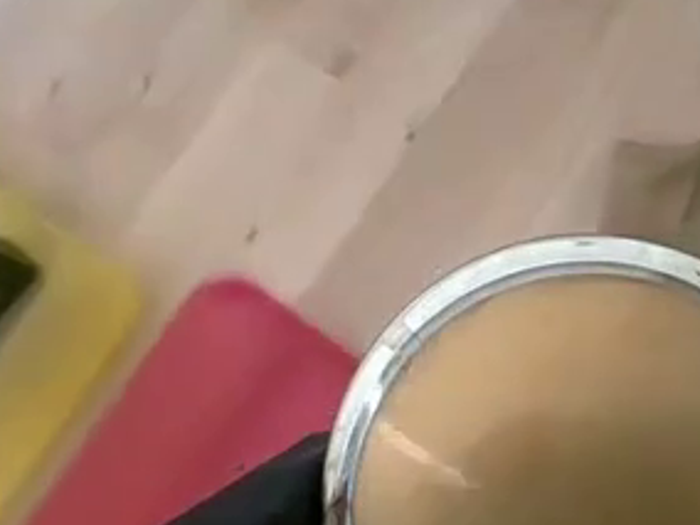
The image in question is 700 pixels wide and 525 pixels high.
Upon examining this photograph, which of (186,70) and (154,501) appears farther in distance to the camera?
(186,70)

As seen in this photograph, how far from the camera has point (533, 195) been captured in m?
0.345

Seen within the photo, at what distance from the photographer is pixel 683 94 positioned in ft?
1.108

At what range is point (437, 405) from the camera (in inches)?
3.35

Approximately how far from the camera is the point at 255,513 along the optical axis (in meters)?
0.078

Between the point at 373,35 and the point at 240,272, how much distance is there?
12.8 centimetres

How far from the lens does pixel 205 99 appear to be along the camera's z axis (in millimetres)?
409

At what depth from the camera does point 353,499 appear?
0.280 feet

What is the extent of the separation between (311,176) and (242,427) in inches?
4.64

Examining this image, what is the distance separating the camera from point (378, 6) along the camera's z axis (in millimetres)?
395

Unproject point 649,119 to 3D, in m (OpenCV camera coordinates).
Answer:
(0.131, -0.063, 0.339)

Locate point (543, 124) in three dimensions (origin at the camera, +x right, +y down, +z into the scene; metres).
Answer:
(0.087, -0.062, 0.353)

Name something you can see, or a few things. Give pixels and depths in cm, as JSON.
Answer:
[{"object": "tan cylinder", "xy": [592, 494], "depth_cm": 7.8}]

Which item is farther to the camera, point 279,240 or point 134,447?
point 279,240

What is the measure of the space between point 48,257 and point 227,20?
0.470 ft

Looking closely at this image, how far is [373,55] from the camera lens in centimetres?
38.9

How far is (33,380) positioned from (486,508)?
0.306m

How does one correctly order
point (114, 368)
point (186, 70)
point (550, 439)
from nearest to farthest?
1. point (550, 439)
2. point (114, 368)
3. point (186, 70)
